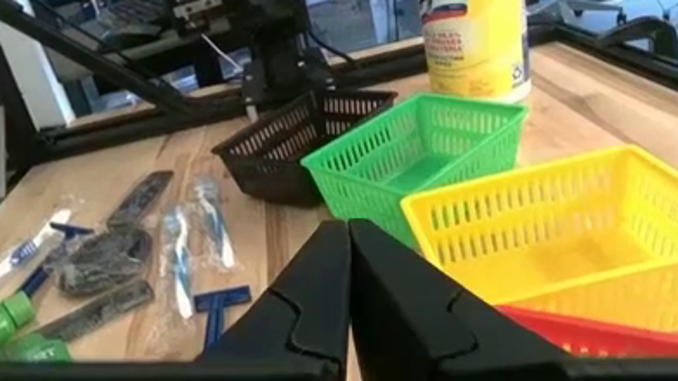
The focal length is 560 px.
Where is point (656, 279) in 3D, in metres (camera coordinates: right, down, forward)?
(0.149, 0.041, 0.278)

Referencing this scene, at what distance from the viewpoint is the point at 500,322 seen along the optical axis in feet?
0.22

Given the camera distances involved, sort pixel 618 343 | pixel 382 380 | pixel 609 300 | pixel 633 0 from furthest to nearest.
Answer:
pixel 633 0 → pixel 609 300 → pixel 618 343 → pixel 382 380

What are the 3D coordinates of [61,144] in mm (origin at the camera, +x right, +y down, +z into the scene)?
(-400, -66, 778)

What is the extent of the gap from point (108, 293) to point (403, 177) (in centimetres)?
27.3

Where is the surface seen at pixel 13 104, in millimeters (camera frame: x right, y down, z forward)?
(-442, -115, 721)

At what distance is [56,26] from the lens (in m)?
0.75

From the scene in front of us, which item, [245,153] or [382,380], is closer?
[382,380]

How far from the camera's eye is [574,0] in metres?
3.59

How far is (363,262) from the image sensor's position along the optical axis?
0.09m

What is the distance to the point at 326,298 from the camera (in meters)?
0.07

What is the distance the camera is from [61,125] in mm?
844

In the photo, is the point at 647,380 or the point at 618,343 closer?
the point at 647,380

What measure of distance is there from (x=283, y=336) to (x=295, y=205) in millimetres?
454

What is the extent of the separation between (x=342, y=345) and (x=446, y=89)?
0.59 meters

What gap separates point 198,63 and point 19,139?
47.8cm

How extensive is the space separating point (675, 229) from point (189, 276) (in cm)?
32.7

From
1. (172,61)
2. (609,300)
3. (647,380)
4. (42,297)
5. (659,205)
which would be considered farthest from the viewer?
(172,61)

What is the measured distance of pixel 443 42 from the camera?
597 millimetres

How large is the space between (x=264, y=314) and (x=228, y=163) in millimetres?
474

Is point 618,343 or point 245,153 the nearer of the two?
point 618,343

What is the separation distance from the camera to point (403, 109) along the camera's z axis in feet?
1.75

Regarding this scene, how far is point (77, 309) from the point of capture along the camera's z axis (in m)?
0.43
